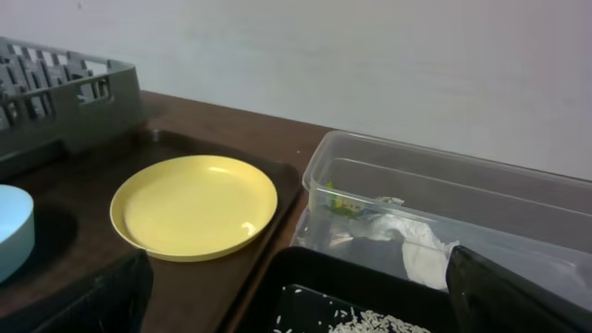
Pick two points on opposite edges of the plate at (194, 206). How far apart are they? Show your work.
Physical size ~ 18.2 cm
Edge pixels: (110, 208), (275, 208)
Size in the image = 275 - 110 = 165 px
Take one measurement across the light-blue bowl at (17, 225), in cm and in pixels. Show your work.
Physical size ~ 7.2 cm
Edge pixels: (17, 188), (17, 268)
Size in the image = 268 - 188 = 80 px
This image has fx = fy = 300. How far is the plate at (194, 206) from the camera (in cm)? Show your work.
Depth = focal length * physical size / size in the image = 300 * 18.2 / 165 = 33.1 cm
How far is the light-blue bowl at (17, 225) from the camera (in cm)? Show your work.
Depth = focal length * physical size / size in the image = 300 * 7.2 / 80 = 27.0 cm
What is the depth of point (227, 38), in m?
0.592
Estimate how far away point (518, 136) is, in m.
0.527
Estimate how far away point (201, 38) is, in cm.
60.8
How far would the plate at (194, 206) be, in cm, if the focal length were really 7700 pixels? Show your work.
Depth = focal length * physical size / size in the image = 7700 * 18.2 / 165 = 849.3 cm
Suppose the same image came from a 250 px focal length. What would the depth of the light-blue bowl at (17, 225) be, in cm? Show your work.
Depth = focal length * physical size / size in the image = 250 * 7.2 / 80 = 22.5 cm
